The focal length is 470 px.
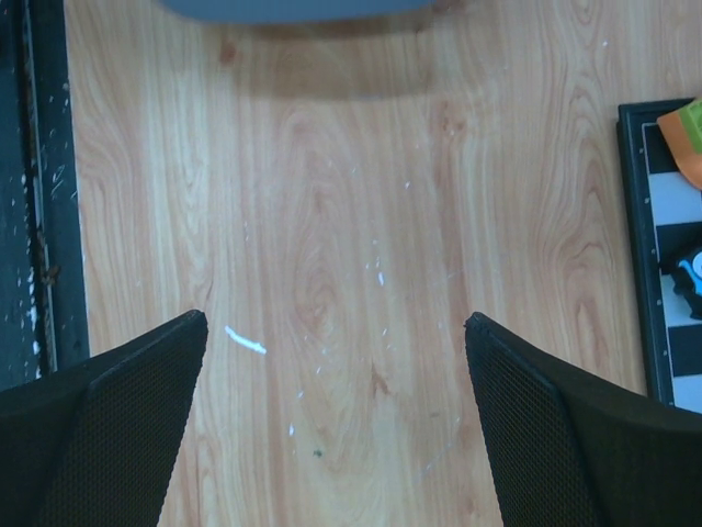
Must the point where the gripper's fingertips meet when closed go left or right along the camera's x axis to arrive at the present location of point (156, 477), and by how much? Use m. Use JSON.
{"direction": "left", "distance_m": 0.042}

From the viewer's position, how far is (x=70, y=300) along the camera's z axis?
338 mm

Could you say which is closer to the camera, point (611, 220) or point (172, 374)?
point (172, 374)

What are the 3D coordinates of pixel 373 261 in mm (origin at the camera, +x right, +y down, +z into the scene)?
(16, -1, 341)

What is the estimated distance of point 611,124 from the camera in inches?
13.69

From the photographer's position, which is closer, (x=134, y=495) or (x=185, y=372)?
(x=134, y=495)

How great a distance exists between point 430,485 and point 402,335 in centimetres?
11.0

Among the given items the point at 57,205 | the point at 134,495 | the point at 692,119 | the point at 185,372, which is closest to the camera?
the point at 134,495

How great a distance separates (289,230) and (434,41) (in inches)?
6.93

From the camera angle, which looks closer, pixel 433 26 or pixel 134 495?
pixel 134 495

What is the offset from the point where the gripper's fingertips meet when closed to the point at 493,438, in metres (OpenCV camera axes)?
(0.041, 0.026, -0.030)

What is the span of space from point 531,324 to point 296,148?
21.3 cm

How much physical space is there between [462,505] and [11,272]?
14.31 inches

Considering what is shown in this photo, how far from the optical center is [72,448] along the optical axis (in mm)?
80

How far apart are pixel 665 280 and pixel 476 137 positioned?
0.17 meters

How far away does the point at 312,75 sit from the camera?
34.3 centimetres

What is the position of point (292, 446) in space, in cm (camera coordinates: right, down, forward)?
(-4.2, 13.0, 33.7)

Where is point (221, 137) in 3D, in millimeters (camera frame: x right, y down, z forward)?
(-94, -91, 340)

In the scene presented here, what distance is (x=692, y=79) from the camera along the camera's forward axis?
35.0 cm

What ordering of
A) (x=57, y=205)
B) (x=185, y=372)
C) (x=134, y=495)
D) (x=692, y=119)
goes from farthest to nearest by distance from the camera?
1. (x=57, y=205)
2. (x=692, y=119)
3. (x=185, y=372)
4. (x=134, y=495)

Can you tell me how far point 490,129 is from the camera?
34.5 centimetres

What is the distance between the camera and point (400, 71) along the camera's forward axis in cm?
34.5

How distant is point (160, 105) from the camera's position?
1.114ft

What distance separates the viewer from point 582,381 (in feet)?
0.30

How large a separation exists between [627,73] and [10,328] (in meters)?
0.49

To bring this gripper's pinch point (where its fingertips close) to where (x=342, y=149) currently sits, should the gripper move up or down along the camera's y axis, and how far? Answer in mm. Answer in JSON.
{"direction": "up", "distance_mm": 101}

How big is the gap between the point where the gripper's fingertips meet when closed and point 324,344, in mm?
194
